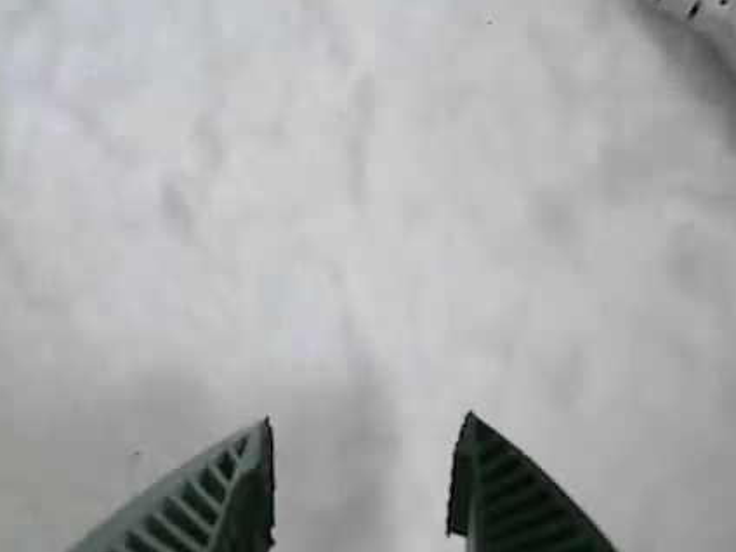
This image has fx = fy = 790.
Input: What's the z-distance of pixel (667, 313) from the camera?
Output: Roughly 5.3 inches.
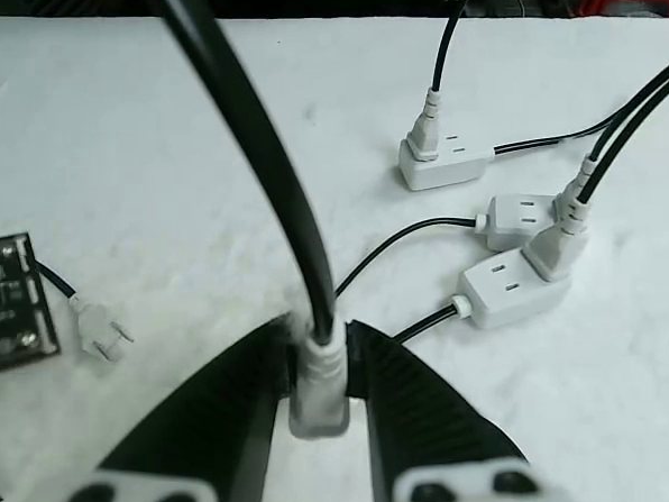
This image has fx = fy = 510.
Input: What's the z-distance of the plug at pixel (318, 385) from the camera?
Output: Roughly 4.8 inches.
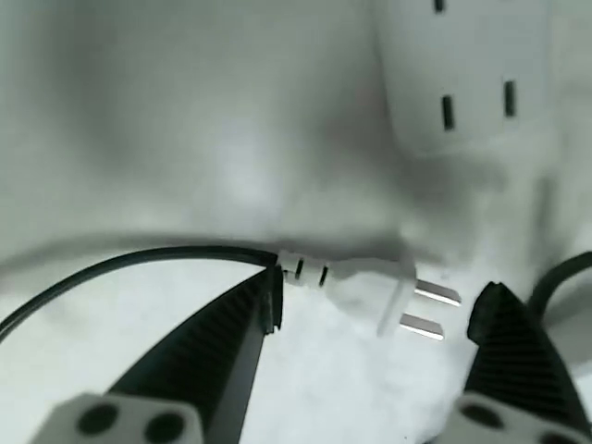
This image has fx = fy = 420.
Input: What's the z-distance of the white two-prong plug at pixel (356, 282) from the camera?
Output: Roughly 5.3 inches.
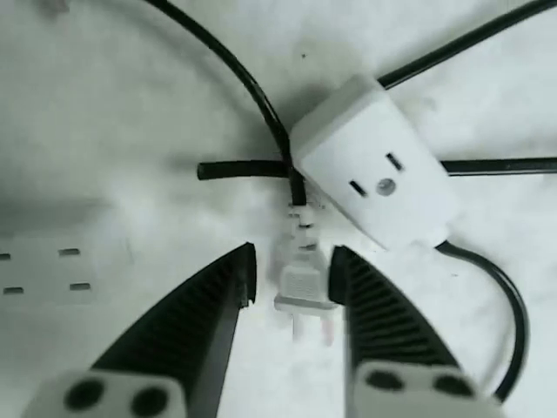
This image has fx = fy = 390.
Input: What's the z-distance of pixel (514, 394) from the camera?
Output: Roughly 6.4 inches.
